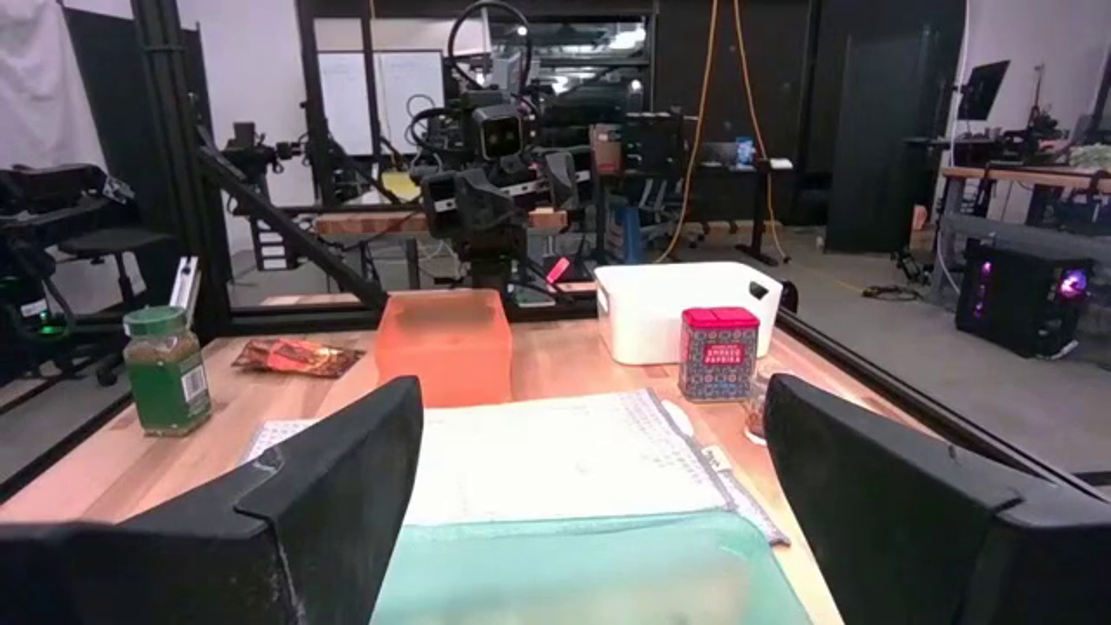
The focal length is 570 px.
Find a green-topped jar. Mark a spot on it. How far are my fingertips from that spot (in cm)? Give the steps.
Where the fingertips would meet: pixel (608, 404), depth ≈ 10.9 cm
Green-topped jar: pixel (167, 379), depth ≈ 47.2 cm
Ahead = object depth - fingertip depth = 47.2 - 10.9 = 36.3 cm
Right of the fingertips ≈ -33.5 cm
Down from the fingertips ≈ 4.2 cm
Total distance = √(ahead² + right² + down²) = √(36.3² + (-33.5)² + 4.2²) = 49.6 cm
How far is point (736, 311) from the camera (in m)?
0.548
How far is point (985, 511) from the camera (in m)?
0.061
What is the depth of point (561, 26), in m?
4.284
